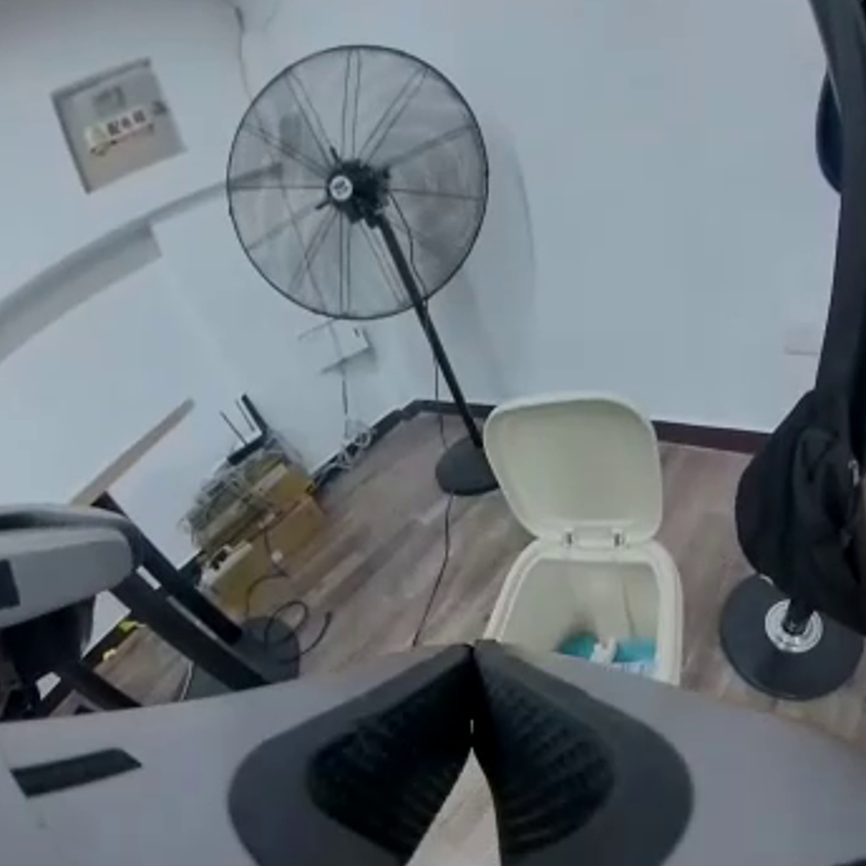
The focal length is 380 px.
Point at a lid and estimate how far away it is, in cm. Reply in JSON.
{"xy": [572, 456], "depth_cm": 42.9}
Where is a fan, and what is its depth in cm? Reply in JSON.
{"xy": [358, 169], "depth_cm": 94.4}
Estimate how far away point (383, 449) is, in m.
2.037
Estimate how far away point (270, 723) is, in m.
0.058
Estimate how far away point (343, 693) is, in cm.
7.4
